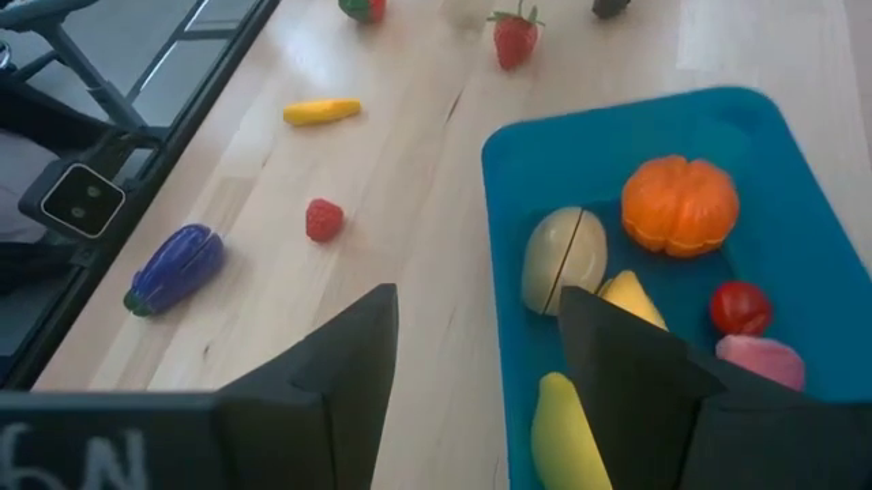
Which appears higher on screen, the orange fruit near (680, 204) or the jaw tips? In the picture, the orange fruit near (680, 204) appears higher than the jaw tips.
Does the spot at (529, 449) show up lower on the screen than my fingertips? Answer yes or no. Yes.
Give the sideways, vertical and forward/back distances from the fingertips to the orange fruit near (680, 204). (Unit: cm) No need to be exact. Looks like 10 cm right, 0 cm up and 10 cm forward.
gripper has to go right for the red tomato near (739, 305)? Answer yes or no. yes
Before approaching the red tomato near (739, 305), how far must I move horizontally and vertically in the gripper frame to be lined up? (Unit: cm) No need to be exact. The in-plane displacement from the gripper axis to the red tomato near (739, 305) amounts to 13 cm right and 4 cm down.
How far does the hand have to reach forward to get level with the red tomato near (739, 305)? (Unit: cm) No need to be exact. About 8 cm, forward only.
